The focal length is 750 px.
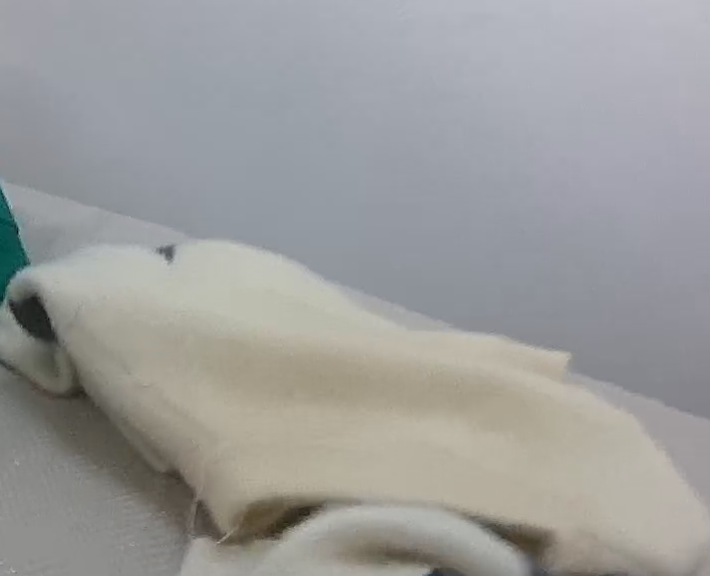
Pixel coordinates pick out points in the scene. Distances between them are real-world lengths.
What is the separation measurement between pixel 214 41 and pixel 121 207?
1.503 ft

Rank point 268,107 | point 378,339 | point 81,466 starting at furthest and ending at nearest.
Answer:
1. point 268,107
2. point 378,339
3. point 81,466

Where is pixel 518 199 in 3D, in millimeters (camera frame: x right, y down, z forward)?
(412, -227, 1829)

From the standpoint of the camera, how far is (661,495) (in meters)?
0.42

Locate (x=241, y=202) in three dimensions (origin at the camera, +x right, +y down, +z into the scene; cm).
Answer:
(-26.5, -20.6, 175.8)

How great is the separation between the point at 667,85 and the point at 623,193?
12.68 inches

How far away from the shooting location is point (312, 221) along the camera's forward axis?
178.8cm

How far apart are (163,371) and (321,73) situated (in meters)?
1.43

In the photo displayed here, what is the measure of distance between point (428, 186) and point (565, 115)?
1.315 ft

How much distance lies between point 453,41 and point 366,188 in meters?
0.42

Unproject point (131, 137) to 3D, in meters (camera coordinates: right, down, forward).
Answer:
(-0.511, -0.368, 1.686)

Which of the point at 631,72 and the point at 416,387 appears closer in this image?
the point at 416,387

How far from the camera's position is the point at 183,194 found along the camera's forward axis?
1735 mm

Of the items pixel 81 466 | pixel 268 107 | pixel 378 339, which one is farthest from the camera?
pixel 268 107

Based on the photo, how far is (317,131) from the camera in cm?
173.8

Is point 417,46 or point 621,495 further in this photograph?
point 417,46

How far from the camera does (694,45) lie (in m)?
1.78

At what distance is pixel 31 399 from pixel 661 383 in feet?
6.34

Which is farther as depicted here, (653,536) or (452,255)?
(452,255)

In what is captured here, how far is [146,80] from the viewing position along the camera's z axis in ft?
5.45

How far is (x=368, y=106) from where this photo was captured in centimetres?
173.4

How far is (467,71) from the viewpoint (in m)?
1.74

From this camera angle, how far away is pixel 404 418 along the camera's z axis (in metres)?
0.41
